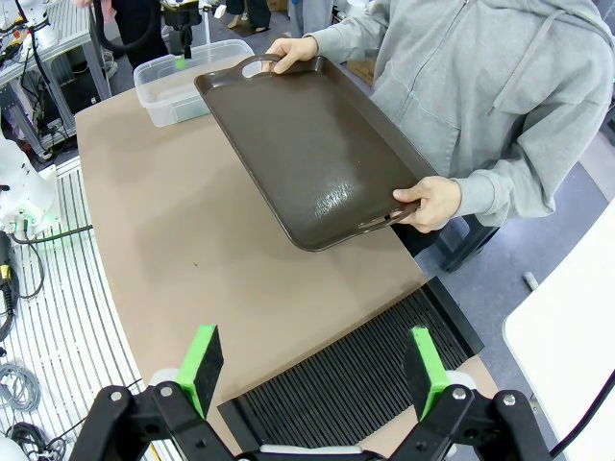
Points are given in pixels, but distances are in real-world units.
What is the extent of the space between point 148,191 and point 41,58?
1201 mm

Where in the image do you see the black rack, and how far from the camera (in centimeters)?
(356, 379), 58.3 centimeters

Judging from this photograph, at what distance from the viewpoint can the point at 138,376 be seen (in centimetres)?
65.8

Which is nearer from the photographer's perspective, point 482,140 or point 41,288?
point 482,140

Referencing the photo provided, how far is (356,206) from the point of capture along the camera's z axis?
530mm

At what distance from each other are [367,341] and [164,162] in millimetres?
605

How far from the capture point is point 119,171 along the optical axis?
0.748 meters

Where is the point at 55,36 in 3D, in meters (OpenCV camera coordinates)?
(-1.162, -0.925, 1.088)

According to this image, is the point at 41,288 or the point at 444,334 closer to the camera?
the point at 444,334

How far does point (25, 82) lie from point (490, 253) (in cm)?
302.4

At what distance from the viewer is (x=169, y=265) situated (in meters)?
0.658

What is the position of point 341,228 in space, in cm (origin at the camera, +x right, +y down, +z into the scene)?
(4.9, -1.3, 50.6)

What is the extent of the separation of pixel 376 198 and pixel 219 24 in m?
2.871

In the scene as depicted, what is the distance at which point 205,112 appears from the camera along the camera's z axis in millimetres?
847

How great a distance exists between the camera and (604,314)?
26.86 inches

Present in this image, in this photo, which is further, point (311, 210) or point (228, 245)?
point (228, 245)

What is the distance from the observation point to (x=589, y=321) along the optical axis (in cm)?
67.2

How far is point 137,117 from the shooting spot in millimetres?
832
